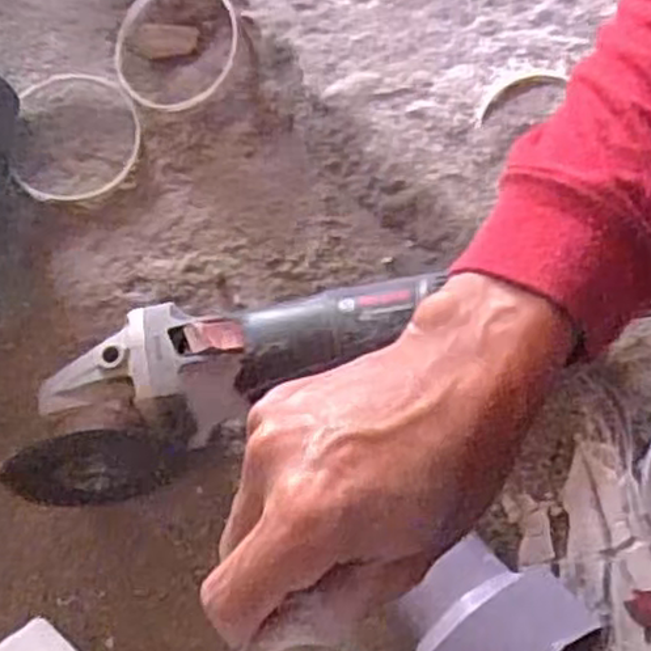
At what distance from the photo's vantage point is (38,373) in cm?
53.8

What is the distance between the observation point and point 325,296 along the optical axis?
0.489m

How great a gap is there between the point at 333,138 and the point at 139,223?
0.135 meters

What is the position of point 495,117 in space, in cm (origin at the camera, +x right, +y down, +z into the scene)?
(10.4, -12.7, 54.9)

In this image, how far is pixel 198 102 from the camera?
0.595 metres

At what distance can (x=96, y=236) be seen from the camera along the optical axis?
1.855 feet

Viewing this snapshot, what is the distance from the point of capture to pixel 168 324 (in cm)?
47.1

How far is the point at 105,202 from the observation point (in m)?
0.578

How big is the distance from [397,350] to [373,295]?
17.7cm

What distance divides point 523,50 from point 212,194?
0.218m

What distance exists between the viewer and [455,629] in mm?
406

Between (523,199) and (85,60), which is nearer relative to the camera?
(523,199)

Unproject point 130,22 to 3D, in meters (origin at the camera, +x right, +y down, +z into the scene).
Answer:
(-0.133, -0.207, 0.611)

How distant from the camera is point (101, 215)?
573 millimetres

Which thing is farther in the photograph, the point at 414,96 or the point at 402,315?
the point at 414,96

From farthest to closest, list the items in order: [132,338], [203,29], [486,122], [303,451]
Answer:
[203,29] → [486,122] → [132,338] → [303,451]

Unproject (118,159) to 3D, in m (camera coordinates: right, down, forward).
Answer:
(-0.137, -0.110, 0.588)

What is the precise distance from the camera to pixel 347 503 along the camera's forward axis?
26.3 centimetres

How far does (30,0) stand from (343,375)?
46.4 cm

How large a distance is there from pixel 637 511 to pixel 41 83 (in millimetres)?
467

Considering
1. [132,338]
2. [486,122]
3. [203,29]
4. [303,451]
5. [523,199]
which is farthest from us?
[203,29]

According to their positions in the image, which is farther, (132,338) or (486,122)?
(486,122)

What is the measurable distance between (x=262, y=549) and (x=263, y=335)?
0.218m
